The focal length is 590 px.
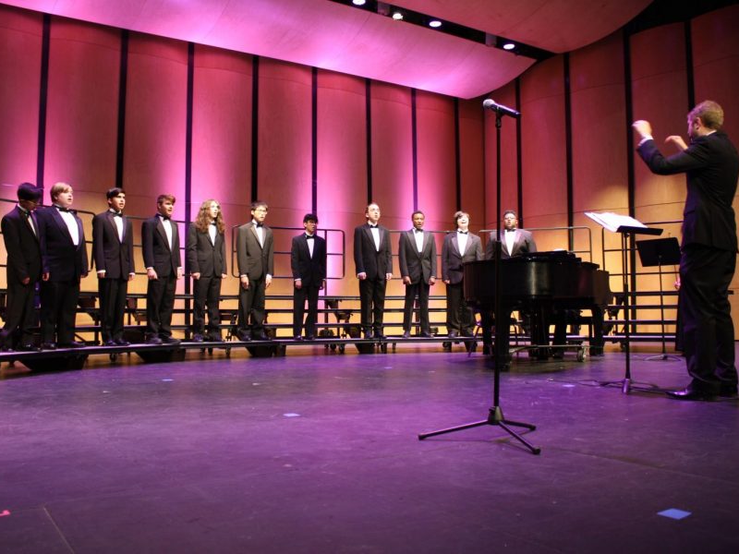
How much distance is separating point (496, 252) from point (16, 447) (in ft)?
6.06

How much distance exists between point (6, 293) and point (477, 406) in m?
3.75

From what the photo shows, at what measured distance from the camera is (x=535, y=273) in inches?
165

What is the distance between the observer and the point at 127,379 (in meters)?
4.11

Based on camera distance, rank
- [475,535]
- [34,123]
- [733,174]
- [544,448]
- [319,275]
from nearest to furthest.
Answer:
[475,535] → [544,448] → [733,174] → [319,275] → [34,123]

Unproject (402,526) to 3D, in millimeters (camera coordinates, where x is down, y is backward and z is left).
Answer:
(545, -1296, -72)

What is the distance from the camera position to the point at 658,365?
192 inches

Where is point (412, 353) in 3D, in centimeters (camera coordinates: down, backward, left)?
(84, -655, -47)

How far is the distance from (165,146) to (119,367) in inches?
179

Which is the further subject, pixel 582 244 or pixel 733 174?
pixel 582 244

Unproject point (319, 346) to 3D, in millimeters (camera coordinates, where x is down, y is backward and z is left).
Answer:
(923, -7879, 665)

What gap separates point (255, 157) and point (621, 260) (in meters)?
5.78

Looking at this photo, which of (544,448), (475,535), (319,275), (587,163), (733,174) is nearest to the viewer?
(475,535)

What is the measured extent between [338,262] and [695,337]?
696cm

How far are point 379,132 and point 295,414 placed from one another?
26.4 ft

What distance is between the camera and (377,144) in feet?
33.1

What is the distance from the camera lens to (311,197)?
9516 mm

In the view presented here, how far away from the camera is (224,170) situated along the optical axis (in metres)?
8.98

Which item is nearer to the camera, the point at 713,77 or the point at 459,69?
the point at 713,77

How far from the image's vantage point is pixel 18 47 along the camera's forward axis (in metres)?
7.79

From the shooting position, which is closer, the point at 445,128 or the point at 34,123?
the point at 34,123

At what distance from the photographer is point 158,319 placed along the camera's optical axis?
5.72 metres

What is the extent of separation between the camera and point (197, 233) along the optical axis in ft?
19.5
